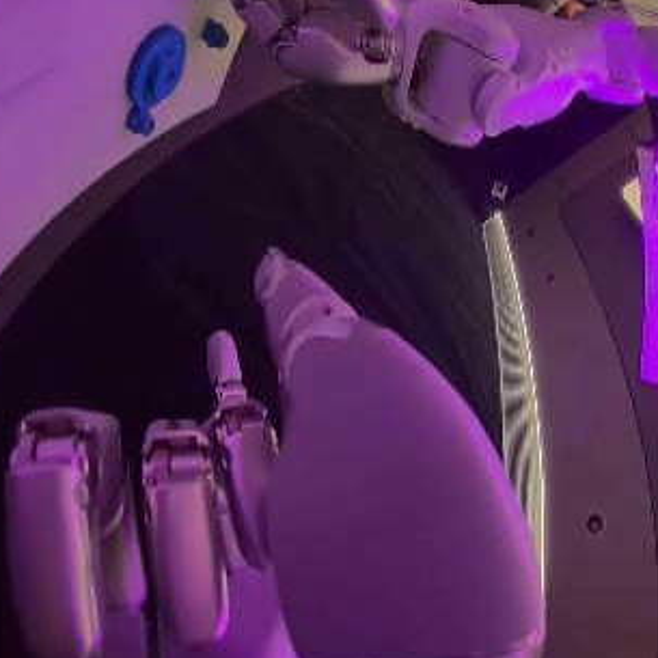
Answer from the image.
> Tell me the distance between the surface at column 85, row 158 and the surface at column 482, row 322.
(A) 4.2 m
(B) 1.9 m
(B) 1.9 m
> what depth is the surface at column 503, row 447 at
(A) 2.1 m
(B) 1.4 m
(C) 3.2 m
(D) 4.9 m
(B) 1.4 m
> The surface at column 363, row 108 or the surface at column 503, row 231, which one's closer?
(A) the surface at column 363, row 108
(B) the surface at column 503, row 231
(A) the surface at column 363, row 108
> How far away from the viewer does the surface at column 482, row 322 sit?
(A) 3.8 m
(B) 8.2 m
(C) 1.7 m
(C) 1.7 m
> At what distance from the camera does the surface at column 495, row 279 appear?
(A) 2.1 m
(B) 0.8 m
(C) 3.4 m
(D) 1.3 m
(A) 2.1 m
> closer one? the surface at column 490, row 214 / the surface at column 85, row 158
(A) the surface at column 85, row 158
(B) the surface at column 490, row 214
(A) the surface at column 85, row 158
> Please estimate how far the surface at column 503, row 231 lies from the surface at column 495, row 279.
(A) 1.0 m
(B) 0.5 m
(B) 0.5 m
